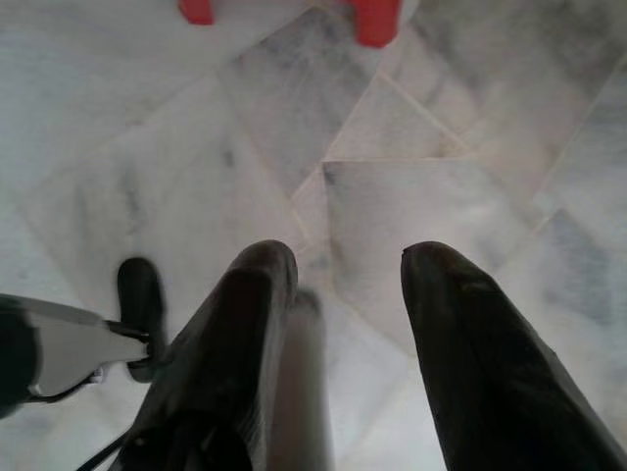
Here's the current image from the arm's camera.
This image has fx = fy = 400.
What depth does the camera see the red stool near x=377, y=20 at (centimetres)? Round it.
It's roughly 54 centimetres from the lens.
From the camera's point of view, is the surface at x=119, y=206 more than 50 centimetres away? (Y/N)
Y.
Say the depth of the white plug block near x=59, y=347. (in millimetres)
Its depth is about 354 millimetres.
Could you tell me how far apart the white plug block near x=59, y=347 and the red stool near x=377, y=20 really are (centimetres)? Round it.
About 54 centimetres, straight-line.
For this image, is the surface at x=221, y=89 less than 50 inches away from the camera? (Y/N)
Y.
